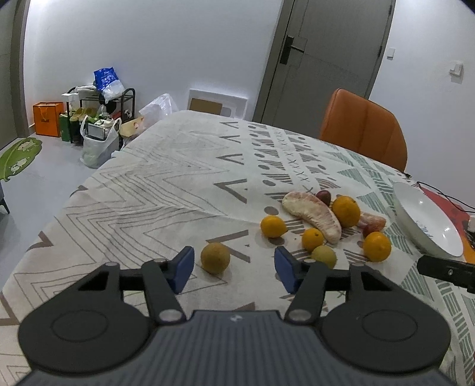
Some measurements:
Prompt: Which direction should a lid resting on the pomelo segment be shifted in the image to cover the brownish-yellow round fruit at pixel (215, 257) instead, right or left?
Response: left

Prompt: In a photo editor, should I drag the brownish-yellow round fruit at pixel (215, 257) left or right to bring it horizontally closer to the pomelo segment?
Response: right

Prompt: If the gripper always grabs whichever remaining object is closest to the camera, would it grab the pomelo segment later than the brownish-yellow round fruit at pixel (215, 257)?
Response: yes

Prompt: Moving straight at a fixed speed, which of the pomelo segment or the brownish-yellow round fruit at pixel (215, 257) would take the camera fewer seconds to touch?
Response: the brownish-yellow round fruit

